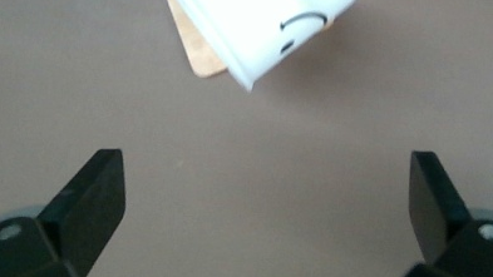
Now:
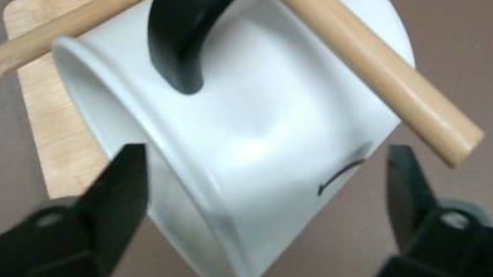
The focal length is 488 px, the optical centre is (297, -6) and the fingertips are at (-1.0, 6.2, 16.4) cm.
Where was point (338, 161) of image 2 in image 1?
[293, 11]
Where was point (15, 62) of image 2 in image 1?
out of view
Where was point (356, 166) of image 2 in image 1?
[314, 18]
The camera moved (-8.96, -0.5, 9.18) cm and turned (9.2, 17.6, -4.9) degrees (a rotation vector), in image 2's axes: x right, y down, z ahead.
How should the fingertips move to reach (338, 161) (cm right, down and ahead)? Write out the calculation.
Match in image 1: (293, 11)
Lens distortion: small
With the camera's turn undone = (293, 11) rotated by (-9.2, -17.6, 4.9) degrees = (131, 87)
Disparity in x = 131 − 338 = -207 px
Pixels from centre = 131 − 297 = -166 px
Depth = (focal length × move right − pixels from centre × move ahead) / disparity = (488 × (-8.96) − (-166) × 9.18) / (-207) = (-4372.48 − (-1523.88)) / (-207) = -2848.6 / (-207) = 13.8 cm
Right of the camera = (x − centre x) × depth / focal length = (338 − 297) × 13.8 / 488 = 1.2 cm
Down from the camera = (y − centre y) × depth / focal length = (161 − (-6)) × 13.8 / 488 = 4.7 cm
Offset = (right, down, depth) − fingertips = (1.2, 4.7, 13.8) − (-1.0, 6.2, 16.4) = (2.2, -1.5, -2.6) cm
Is that point where the fingertips would close? maybe
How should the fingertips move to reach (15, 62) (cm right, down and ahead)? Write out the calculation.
Match in image 1: out of view, so can't triangulate
Estimated depth ≈ 16.2 cm
Right of the camera = (x − centre x) × depth / focal length = (15 − 297) × 16.2 / 488 = -9.4 cm
Down from the camera = (y − centre y) × depth / focal length = (62 − (-6)) × 16.2 / 488 = 2.3 cm
Offset = (right, down, depth) − fingertips = (-9.4, 2.3, 16.2) − (-1.0, 6.2, 16.4) = (-8.4, -3.9, -0.2) cm
Is that point where the fingertips would close? no
